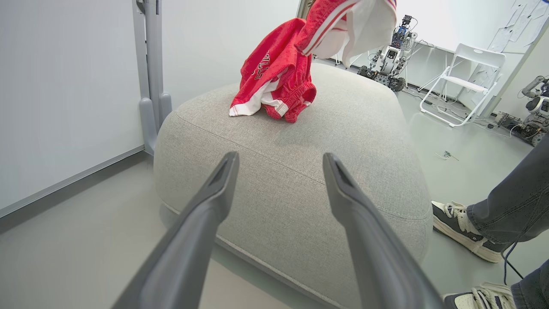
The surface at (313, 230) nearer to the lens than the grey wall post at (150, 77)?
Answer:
Yes
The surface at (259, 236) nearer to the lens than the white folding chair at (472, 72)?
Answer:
Yes
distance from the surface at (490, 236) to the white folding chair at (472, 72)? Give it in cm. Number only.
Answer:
327.8
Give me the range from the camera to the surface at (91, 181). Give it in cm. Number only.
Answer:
60.4
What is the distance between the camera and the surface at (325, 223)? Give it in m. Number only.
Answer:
0.327
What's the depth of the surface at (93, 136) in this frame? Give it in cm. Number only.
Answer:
52.4
